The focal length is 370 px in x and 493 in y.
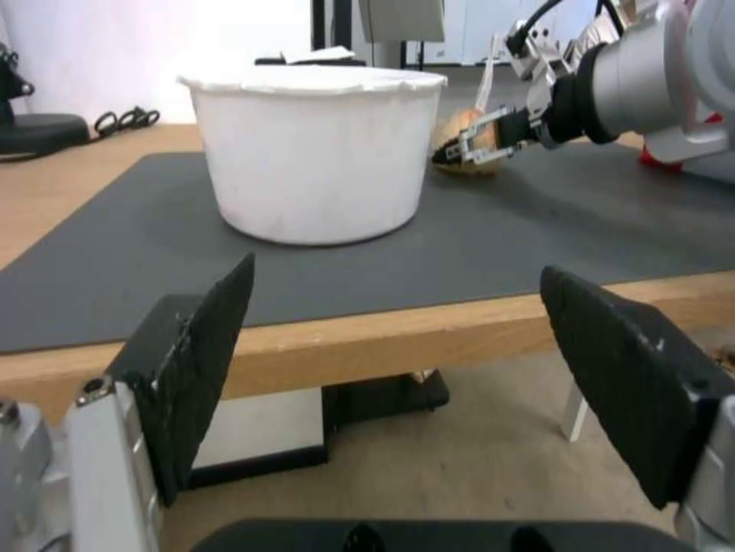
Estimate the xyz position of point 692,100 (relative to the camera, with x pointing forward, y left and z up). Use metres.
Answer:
(0.299, -0.263, 0.108)

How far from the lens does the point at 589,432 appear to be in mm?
1240

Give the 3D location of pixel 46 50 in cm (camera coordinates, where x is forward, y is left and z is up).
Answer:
(67.3, 59.8, 31.5)

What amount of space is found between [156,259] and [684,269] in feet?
1.411

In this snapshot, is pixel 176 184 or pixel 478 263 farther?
pixel 176 184

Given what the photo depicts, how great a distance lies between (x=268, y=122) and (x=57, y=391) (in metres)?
0.170

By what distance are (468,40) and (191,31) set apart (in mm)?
2552

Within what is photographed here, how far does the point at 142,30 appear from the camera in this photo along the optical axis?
2.284 ft

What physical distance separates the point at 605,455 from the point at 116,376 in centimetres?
142.3

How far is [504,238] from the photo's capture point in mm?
339

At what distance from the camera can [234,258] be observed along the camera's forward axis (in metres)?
0.287

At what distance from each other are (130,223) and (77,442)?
0.316 metres

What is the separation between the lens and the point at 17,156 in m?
0.518

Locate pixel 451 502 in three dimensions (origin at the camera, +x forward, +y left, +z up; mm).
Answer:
(1039, -231, -475)

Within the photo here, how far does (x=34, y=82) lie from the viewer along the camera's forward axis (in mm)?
683

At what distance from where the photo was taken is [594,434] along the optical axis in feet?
4.054

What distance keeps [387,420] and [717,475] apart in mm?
1218

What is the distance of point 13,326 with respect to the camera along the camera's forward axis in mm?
210

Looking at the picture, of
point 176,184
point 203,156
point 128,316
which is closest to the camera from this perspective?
point 128,316

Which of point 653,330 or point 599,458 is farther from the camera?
point 599,458

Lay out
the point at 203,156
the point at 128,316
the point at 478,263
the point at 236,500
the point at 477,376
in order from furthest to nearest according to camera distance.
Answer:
the point at 477,376, the point at 236,500, the point at 203,156, the point at 478,263, the point at 128,316

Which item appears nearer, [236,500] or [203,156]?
[203,156]

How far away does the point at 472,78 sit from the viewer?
3.022 m
